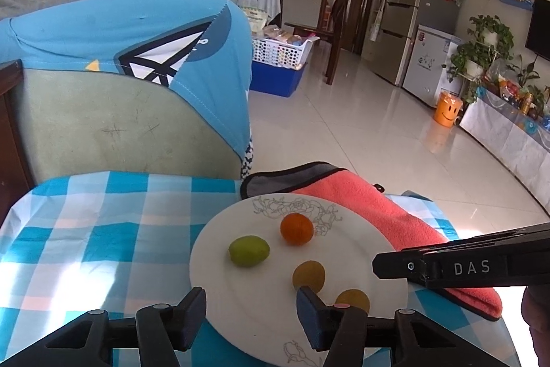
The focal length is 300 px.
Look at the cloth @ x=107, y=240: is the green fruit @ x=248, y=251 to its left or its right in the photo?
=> right
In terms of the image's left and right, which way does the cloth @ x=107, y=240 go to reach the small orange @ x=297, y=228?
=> right
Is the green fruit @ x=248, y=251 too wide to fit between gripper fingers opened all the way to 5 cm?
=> no
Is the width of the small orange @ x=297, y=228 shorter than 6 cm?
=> yes
